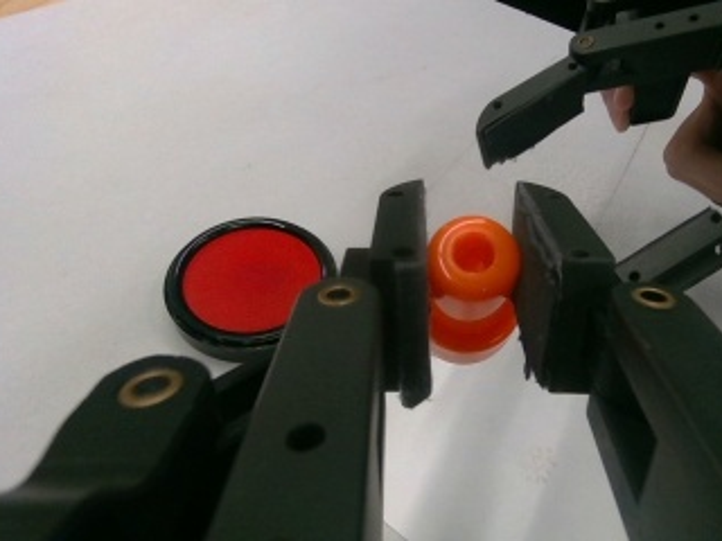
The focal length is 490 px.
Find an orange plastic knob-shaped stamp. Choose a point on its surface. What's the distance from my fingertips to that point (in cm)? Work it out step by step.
Where the fingertips would meet: pixel (457, 249), depth ≈ 10.8 cm
Orange plastic knob-shaped stamp: pixel (472, 249), depth ≈ 10.6 cm
Forward = object depth - fingertip depth = 10.6 - 10.8 = -0.2 cm
Right of the fingertips ≈ 0.3 cm
Down from the fingertips ≈ 0.0 cm
Straight-line distance = √(forward² + right² + down²) = √((-0.2)² + 0.3² + 0.0²) = 0.4 cm
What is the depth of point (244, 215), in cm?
24.1
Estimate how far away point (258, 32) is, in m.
0.350
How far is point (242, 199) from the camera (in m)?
0.247
